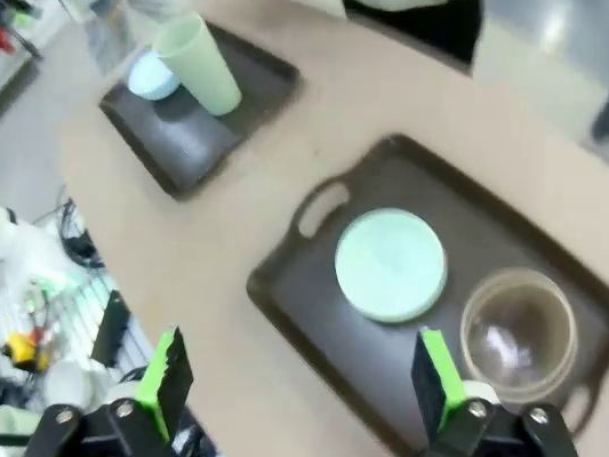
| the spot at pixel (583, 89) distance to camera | 134 centimetres |
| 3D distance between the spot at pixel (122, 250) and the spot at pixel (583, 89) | 169 centimetres |
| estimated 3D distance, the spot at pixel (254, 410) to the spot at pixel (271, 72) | 52 centimetres |
